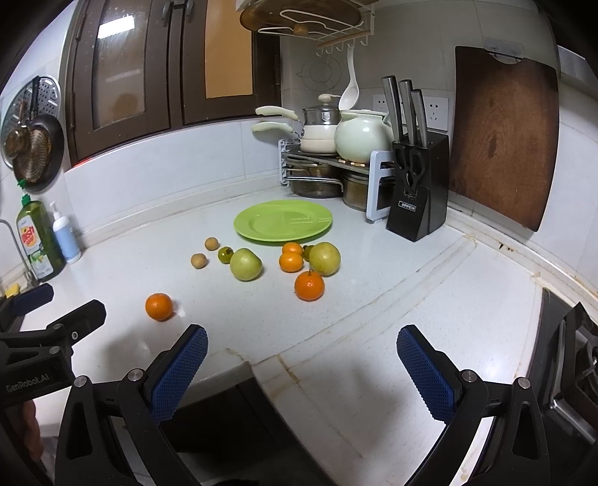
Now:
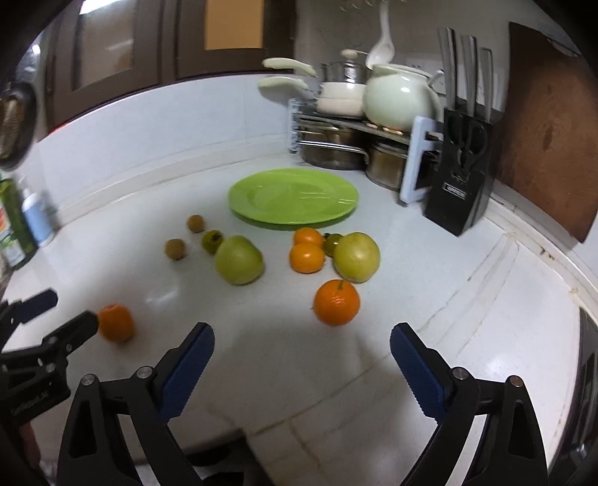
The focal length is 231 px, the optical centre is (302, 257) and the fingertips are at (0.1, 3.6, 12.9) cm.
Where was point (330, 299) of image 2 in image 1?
[303, 283]
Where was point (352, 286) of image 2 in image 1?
[320, 276]
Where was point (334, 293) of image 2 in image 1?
[306, 279]
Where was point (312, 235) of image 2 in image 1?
[295, 247]
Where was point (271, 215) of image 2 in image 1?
[267, 236]
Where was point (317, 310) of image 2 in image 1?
[297, 292]
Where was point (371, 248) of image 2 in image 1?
[332, 251]
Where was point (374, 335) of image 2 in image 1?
[337, 306]
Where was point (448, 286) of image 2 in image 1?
[398, 276]
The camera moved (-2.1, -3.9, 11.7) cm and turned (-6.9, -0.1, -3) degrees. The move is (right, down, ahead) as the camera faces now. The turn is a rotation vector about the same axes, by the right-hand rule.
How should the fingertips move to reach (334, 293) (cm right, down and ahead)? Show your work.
Same point in image 1: (306, 279)
Lens distortion: small
Without the rotation = (306, 279) rotated by (6.9, 0.1, 3) degrees = (306, 251)
Parallax in y = 251 - 293 = -42 px
Pixels from centre = 251 - 257 = -6 px
Depth = (focal length × move down - pixels from centre × move ahead) / parallax = (231 × (-3.9) - (-6) × 11.7) / (-42) = (-900.9 - (-70.2)) / (-42) = -830.7 / (-42) = 19.8 cm
Right of the camera = (x - centre x) × depth / focal length = (334 - 302) × 19.8 / 231 = 2.7 cm
Down from the camera = (y - centre y) × depth / focal length = (293 - 257) × 19.8 / 231 = 3.1 cm
From the fingertips = (right, down, depth) - fingertips = (2.7, 3.1, 19.8) - (0.1, 3.6, 12.9) = (2.6, -0.5, 6.9) cm
Between the fingers? no
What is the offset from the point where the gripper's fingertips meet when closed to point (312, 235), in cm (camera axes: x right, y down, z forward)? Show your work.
Same point in image 1: (295, 247)
Lens distortion: too large to triangulate
Depth by eye ≈ 26.3 cm
Right of the camera = (x - centre x) × depth / focal length = (312 - 302) × 26.3 / 231 = 1.1 cm
Down from the camera = (y - centre y) × depth / focal length = (235 - 257) × 26.3 / 231 = -2.5 cm
From the fingertips = (right, down, depth) - fingertips = (1.1, -2.5, 26.3) - (0.1, 3.6, 12.9) = (1.0, -6.1, 13.4) cm
Between the fingers? no
